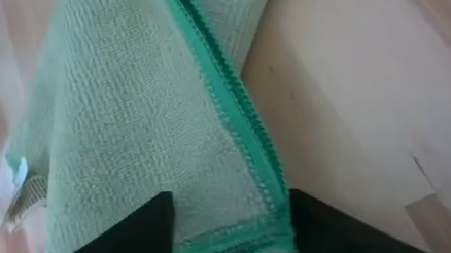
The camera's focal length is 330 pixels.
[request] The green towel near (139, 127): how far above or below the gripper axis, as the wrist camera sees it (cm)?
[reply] 2 cm up
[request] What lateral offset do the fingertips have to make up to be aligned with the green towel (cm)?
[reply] 3 cm left
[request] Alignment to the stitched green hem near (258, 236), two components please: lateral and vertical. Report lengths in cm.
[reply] 1 cm right and 1 cm down
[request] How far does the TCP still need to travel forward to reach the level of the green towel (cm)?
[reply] 3 cm
